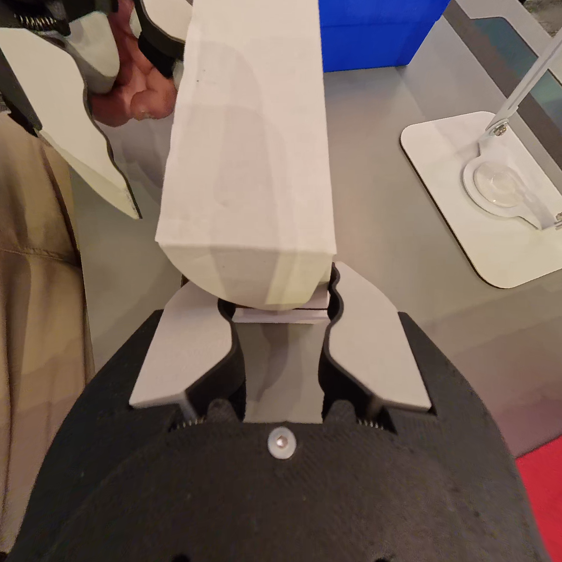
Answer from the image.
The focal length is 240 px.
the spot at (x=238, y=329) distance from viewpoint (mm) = 209
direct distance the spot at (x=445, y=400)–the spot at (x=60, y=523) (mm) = 85
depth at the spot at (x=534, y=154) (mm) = 315
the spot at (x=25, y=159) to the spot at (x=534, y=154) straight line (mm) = 615
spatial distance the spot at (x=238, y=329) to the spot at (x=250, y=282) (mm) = 137
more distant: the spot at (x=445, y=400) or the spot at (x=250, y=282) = spot at (x=250, y=282)
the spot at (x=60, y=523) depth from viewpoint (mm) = 41
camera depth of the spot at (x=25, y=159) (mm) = 251
